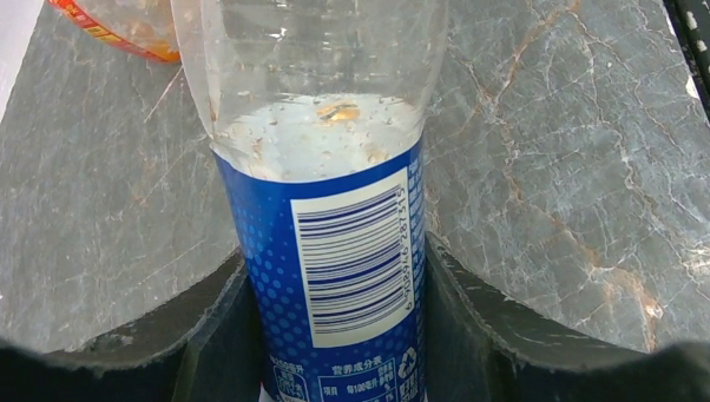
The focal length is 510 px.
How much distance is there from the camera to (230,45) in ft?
0.289

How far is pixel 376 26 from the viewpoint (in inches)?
3.40

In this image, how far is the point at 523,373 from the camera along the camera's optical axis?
0.186ft

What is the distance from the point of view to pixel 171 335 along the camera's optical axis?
79mm

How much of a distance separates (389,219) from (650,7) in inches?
9.92

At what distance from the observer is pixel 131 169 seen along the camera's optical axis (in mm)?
451

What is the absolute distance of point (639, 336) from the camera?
21.9cm

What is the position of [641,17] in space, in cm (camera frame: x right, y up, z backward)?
(15.3, 9.8, -26.8)

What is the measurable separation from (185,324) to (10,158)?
0.624 metres

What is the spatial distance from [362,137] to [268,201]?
0.020 metres

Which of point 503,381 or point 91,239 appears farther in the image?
point 91,239

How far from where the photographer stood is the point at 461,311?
0.296 ft

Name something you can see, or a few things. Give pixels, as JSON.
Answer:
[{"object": "label band", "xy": [333, 250]}]

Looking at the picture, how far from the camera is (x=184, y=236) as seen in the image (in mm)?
384

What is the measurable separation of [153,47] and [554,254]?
0.372 metres

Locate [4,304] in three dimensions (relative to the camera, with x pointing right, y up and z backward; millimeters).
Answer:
(-328, -97, -475)

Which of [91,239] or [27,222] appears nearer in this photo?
[91,239]

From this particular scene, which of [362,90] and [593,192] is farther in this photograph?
[593,192]
